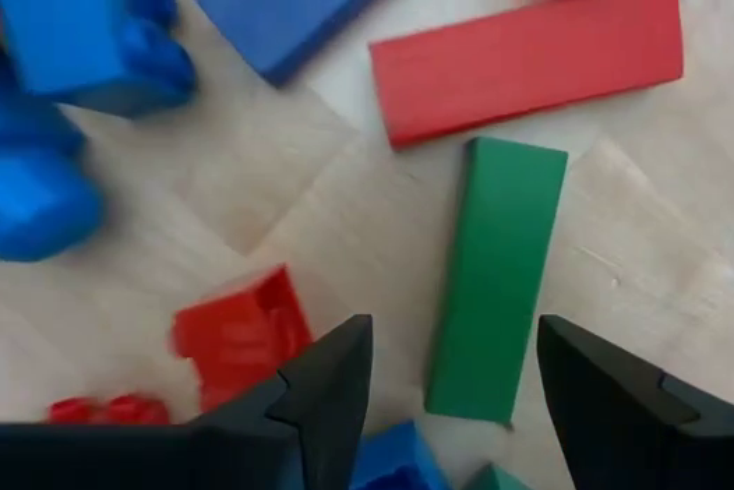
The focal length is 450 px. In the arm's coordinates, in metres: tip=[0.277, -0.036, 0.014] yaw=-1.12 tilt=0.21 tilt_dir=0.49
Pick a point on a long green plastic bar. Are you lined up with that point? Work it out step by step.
Long green plastic bar: pixel (496, 279)
Going straight down, the gripper lands at: (452, 315)
Offset right in the picture ≈ 0.012 m
Offset up in the picture ≈ 0.010 m
Picture right, in the arm's axes = (cos(yaw), sin(yaw)) = (cos(-1.12), sin(-1.12)) = (0.436, -0.900)
Picture up, in the arm's axes = (-sin(yaw), cos(yaw)) = (0.900, 0.436)
Move = offset right × picture right + offset up × picture up = 0.012 × (0.436, -0.900) + 0.010 × (0.900, 0.436) = (0.014, -0.006) m
Target = tip + move = (0.277, -0.036) + (0.014, -0.006) = (0.291, -0.042) m
Distance to move = √(0.014² + (-0.006)²) = 0.015 m
Lined up (within 0.02 m)? 0.015 < 0.02, so yes
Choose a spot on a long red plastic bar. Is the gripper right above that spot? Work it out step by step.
Long red plastic bar: pixel (525, 69)
Going straight down, the gripper lands at: (452, 315)
Offset right in the picture ≈ 0.017 m
Offset up in the picture ≈ 0.062 m
Picture right, in the arm's axes = (cos(yaw), sin(yaw)) = (cos(-1.12), sin(-1.12)) = (0.436, -0.900)
Picture up, in the arm's axes = (-sin(yaw), cos(yaw)) = (0.900, 0.436)
Move = offset right × picture right + offset up × picture up = 0.017 × (0.436, -0.900) + 0.062 × (0.900, 0.436) = (0.063, 0.012) m
Target = tip + move = (0.277, -0.036) + (0.063, 0.012) = (0.340, -0.024) m
Distance to move = √(0.063² + 0.012²) = 0.064 m
Lined up (within 0.02 m)? 0.064 ≥ 0.02, so no
